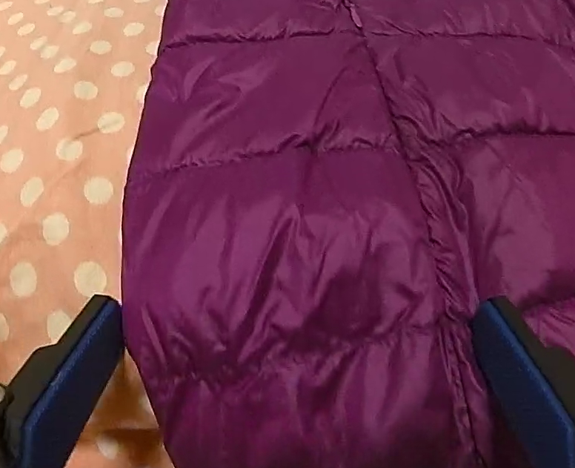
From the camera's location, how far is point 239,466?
0.10 metres

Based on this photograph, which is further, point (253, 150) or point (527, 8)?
point (527, 8)

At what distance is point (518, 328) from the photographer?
92 millimetres

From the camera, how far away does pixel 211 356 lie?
0.11 m

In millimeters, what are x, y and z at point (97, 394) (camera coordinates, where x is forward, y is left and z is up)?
(98, 45, -39)

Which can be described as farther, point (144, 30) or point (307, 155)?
point (144, 30)

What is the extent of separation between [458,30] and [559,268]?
0.373ft

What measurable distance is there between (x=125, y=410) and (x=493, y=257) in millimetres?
109

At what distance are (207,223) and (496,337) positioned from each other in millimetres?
80

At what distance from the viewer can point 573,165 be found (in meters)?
0.14

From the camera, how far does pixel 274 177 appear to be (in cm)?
13.2

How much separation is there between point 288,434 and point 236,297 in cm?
3.7

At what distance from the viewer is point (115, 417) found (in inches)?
4.28

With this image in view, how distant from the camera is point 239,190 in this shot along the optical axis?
129 mm

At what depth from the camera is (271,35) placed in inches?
6.53

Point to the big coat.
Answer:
(441, 122)

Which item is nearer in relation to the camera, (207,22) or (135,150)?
(135,150)

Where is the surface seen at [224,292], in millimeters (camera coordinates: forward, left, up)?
(116, 16, -15)
